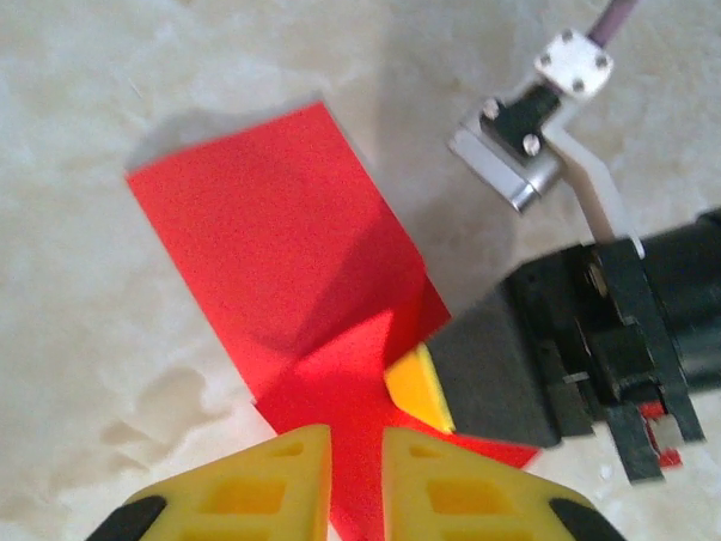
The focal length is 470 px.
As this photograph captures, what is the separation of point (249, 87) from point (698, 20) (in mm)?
360

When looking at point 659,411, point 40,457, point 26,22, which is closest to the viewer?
point 659,411

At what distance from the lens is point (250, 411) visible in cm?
18.5

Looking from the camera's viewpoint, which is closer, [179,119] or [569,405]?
[569,405]

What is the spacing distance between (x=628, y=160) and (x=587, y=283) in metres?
0.186

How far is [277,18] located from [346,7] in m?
0.040

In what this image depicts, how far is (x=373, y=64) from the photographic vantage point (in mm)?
247

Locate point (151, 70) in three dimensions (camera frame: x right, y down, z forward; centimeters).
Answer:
(-9.2, -8.8, 20.5)

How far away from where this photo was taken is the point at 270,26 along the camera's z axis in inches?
9.11

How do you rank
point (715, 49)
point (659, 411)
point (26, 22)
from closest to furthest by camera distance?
point (659, 411), point (26, 22), point (715, 49)

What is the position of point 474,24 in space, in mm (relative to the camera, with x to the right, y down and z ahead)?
(67, -146, 280)

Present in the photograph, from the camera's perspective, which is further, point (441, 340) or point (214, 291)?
point (214, 291)

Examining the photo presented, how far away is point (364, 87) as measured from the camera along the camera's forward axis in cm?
24.2

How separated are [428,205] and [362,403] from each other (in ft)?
0.338

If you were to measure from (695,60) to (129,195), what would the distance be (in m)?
0.398

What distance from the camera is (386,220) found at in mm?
227

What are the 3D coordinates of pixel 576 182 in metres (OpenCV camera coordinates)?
(0.073, -0.030, 0.160)

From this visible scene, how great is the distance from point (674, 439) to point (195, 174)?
7.62 inches

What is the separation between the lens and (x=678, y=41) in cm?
34.9

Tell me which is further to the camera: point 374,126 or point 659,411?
point 374,126

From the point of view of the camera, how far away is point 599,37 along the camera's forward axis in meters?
0.149

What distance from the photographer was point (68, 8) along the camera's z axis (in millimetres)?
199

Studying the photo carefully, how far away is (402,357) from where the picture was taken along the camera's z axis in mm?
210
